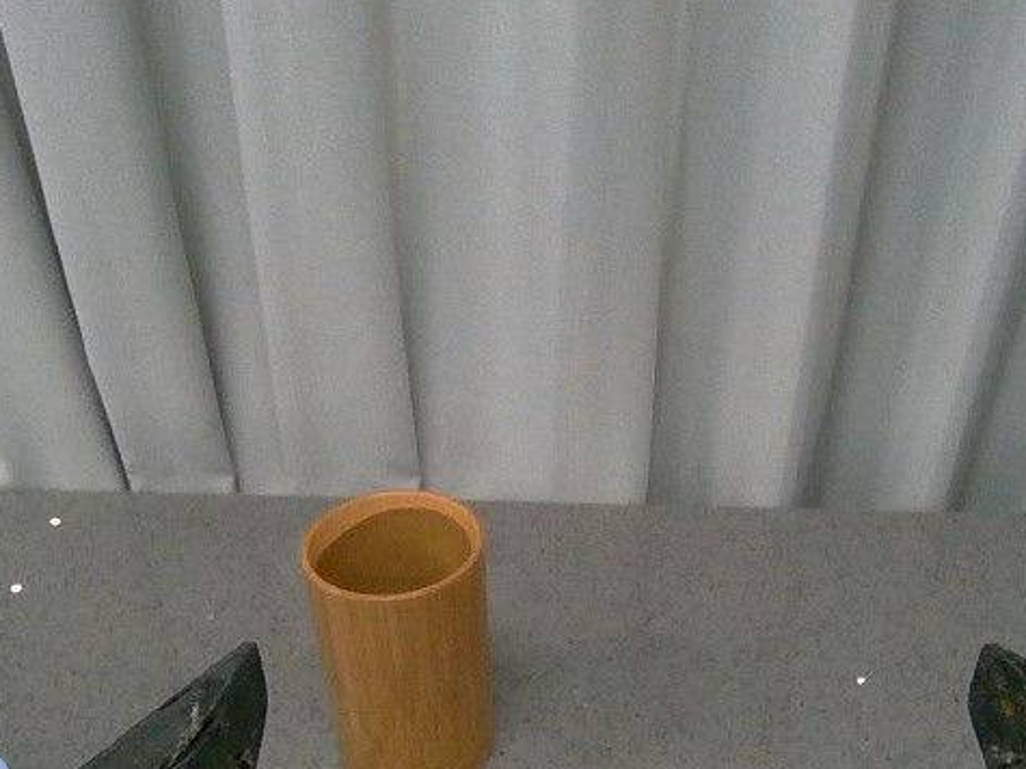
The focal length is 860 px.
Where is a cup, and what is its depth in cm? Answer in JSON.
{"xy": [392, 560], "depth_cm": 42.9}
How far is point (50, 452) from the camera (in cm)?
64.9
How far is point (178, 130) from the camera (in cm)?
54.4
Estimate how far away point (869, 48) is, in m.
0.504
